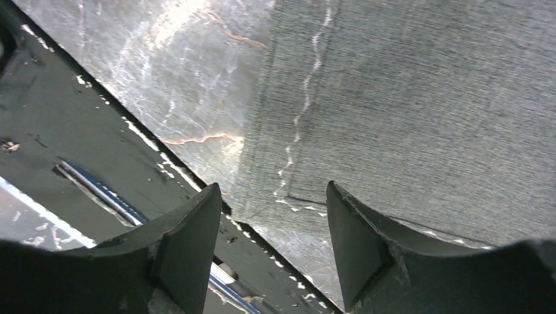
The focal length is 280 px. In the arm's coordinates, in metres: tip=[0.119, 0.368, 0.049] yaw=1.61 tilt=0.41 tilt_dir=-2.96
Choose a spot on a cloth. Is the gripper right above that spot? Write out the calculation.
Cloth: pixel (404, 110)
Spot straight below the gripper: (278, 153)
Gap right in the image ≈ 0.075 m
Gap up in the image ≈ 0.031 m
Image right, in the arm's axes = (cos(yaw), sin(yaw)) = (cos(1.61), sin(1.61)) = (-0.039, 0.999)
Image up, in the arm's axes = (-sin(yaw), cos(yaw)) = (-0.999, -0.039)
Move = gap right · image right + gap up · image up = 0.075 · (-0.039, 0.999) + 0.031 · (-0.999, -0.039) = (-0.034, 0.074) m
New position = tip + move = (0.119, 0.368) + (-0.034, 0.074) = (0.085, 0.442) m
Length of the move = √((-0.034)² + 0.074²) = 0.081 m
Lined up (within 0.02 m)? 0.081 ≥ 0.02, so no
